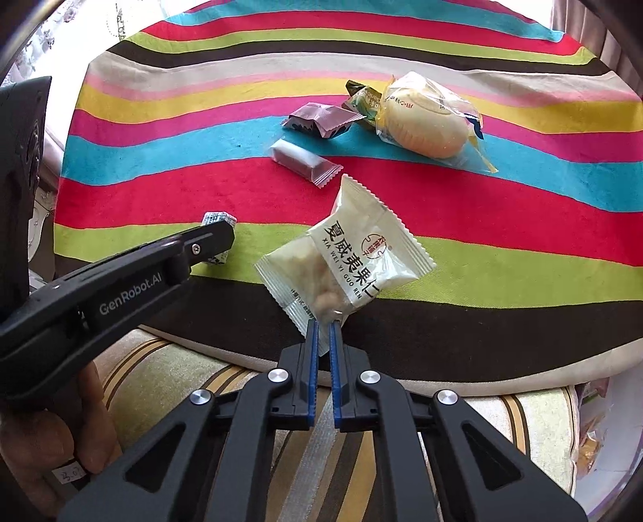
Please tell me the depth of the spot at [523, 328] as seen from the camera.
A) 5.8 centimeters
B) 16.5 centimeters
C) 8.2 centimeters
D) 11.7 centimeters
D
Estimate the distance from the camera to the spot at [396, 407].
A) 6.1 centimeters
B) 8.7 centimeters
A
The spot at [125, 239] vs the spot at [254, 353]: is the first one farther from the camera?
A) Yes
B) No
A
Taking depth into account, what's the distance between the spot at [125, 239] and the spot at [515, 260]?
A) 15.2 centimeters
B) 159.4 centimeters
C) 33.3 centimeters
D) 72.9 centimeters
C
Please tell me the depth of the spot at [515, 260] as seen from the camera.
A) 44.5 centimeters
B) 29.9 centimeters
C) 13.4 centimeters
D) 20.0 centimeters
C
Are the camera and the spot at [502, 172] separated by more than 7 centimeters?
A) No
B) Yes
B
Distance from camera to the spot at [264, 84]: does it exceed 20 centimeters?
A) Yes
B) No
A
